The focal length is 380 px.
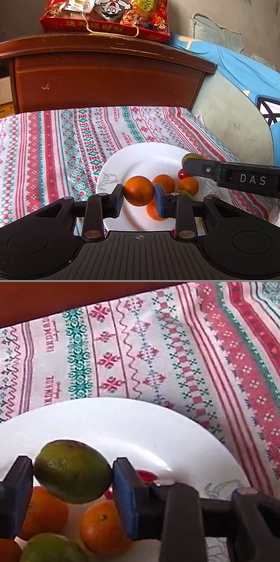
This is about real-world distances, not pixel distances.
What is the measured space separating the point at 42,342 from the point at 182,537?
0.956 feet

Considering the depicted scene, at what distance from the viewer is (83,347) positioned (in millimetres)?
320

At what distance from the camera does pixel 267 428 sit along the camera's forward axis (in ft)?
0.771

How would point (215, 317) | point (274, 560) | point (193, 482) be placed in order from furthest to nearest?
point (215, 317), point (193, 482), point (274, 560)

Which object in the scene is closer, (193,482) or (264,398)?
(193,482)

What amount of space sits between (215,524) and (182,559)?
1.13 inches

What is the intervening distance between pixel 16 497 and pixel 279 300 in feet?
0.968

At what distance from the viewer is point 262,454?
0.732ft

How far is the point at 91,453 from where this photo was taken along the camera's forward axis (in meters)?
0.140

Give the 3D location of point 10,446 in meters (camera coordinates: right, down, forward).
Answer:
(-0.087, 0.018, 0.250)

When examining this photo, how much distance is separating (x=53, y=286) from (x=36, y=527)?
224mm

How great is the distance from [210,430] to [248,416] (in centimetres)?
2.7

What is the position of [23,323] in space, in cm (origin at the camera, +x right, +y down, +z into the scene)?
(-10.7, -9.1, 33.4)

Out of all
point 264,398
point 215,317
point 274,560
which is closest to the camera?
point 274,560

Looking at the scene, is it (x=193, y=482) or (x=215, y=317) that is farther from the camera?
(x=215, y=317)

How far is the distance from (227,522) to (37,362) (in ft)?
0.866

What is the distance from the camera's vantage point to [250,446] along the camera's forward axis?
229mm

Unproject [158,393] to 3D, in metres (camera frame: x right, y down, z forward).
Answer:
(0.013, -0.020, 0.275)

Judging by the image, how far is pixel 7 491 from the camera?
102mm

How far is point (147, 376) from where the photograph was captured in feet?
0.955

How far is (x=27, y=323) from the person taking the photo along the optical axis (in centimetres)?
33.4

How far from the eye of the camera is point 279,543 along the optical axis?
7.0 centimetres

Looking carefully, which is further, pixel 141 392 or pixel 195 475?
pixel 141 392
